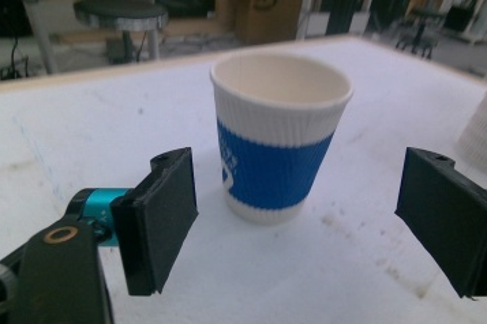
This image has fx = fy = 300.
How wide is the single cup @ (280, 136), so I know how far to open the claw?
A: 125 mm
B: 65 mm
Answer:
B
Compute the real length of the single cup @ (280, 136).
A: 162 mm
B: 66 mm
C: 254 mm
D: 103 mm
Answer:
D
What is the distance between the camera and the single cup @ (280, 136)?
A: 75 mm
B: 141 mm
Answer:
B
